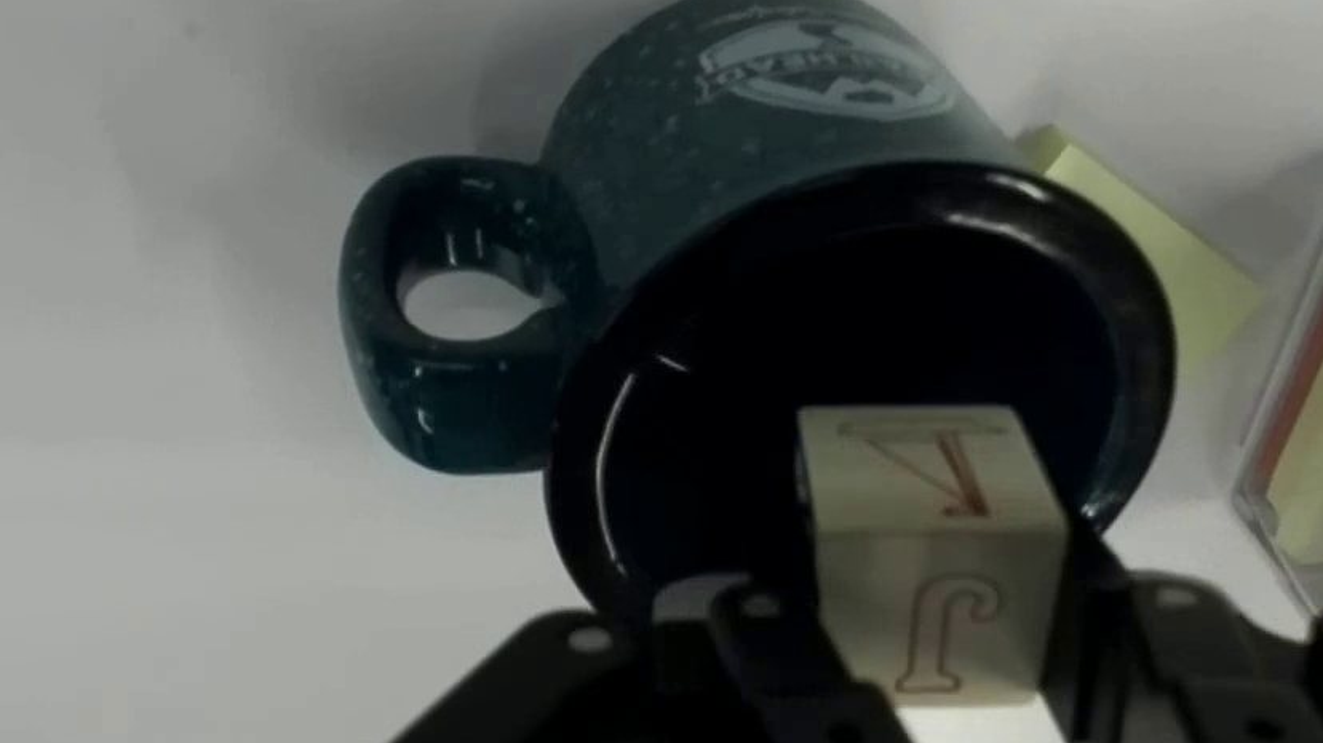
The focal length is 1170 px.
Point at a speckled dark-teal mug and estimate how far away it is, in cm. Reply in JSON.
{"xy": [786, 238], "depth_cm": 16.0}
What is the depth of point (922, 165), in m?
0.158
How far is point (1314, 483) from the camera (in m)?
0.307
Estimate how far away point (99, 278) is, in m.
0.245
